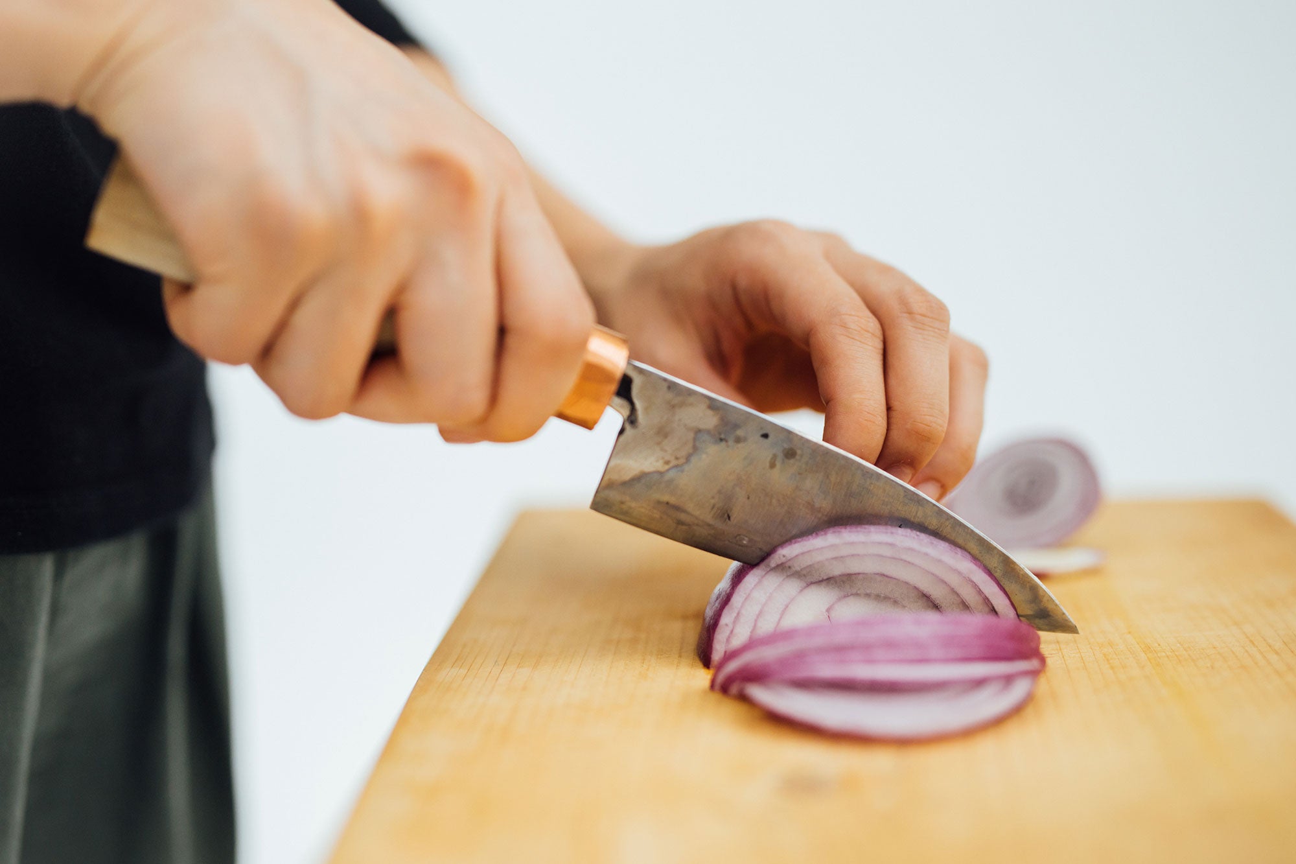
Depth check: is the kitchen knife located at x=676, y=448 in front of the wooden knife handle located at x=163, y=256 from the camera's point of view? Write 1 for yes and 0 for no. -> 0
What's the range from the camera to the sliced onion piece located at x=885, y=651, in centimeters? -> I'd estimate 29.1 centimeters.
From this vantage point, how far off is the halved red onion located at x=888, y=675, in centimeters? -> The depth is 29.0 centimeters.
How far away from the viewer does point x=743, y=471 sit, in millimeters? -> Somewhere near 338 millimeters.
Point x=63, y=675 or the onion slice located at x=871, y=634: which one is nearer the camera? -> It looks like the onion slice located at x=871, y=634 is nearer.
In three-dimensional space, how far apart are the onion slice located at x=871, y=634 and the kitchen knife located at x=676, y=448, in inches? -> Roughly 2.9 inches.
